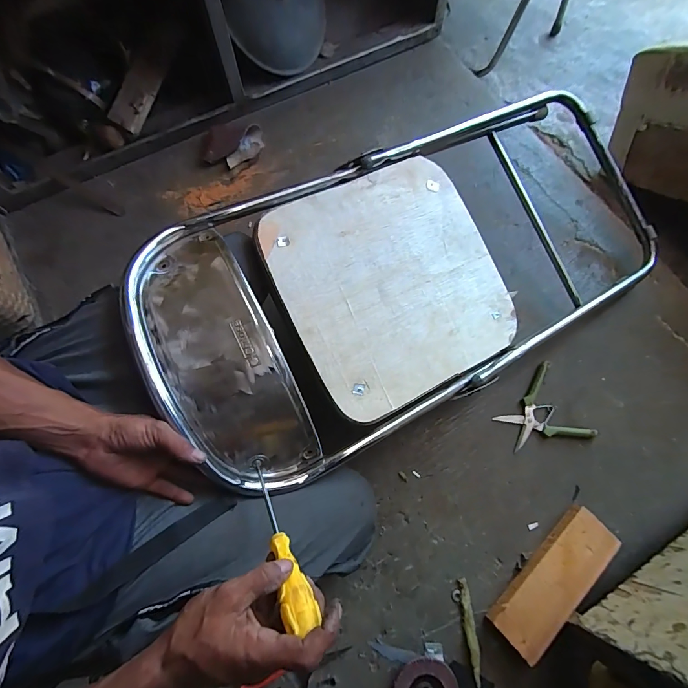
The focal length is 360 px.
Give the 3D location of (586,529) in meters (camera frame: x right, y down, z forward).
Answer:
(0.396, 0.302, 0.589)

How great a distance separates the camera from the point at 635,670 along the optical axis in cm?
47.6

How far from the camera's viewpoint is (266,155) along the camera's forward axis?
883mm

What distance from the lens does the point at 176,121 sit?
0.86m

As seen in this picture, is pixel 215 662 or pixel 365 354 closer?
pixel 215 662

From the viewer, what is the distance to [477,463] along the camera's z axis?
0.65 m

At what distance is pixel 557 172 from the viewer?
0.86 m

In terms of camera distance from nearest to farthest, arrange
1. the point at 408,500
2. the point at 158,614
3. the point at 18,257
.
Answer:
the point at 158,614 < the point at 408,500 < the point at 18,257

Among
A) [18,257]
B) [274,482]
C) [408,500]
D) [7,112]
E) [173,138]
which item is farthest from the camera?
[173,138]

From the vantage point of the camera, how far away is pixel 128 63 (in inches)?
30.33

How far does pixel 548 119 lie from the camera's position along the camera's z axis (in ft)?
3.62

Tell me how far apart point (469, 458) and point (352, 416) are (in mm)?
263

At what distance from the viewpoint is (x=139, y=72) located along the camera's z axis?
79.0 centimetres

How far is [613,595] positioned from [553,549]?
0.09 metres

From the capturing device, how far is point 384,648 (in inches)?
22.01

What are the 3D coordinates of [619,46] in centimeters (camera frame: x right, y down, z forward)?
(98.6, -106.2, 129.1)

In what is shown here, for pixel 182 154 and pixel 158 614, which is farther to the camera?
pixel 182 154

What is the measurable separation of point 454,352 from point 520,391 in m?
0.19

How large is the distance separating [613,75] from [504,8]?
52.0cm

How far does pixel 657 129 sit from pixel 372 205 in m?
0.82

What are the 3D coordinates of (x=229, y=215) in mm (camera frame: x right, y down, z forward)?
(-173, -194, 545)

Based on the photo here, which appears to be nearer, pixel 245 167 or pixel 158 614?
pixel 158 614

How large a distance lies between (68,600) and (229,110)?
0.98 meters
